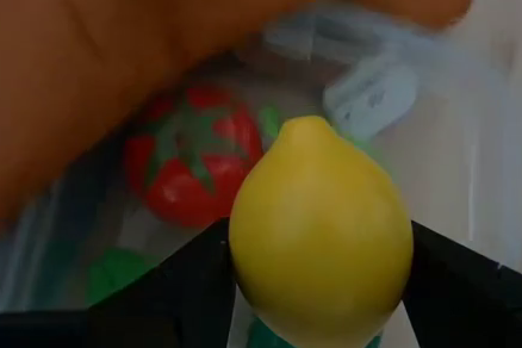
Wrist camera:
Required end-effector translation to the red tomato?
=> That's 1.7 inches left, 0.5 inches up and 1.3 inches forward.
Estimate depth: the yellow lemon.
=> 3.1 inches or so.
